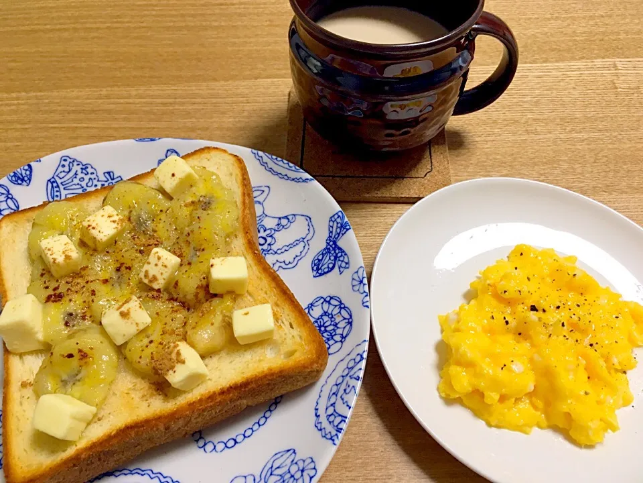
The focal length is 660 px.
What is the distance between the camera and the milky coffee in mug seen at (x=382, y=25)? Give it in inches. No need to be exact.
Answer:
13in.
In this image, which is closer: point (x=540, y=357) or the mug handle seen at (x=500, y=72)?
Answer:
Point (x=540, y=357).
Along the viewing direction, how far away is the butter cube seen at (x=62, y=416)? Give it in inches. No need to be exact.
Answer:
11in.
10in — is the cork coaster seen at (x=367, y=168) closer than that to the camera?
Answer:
No.
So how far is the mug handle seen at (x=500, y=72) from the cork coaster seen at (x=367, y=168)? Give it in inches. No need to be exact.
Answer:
4in.
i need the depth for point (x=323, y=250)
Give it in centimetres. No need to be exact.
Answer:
34cm.
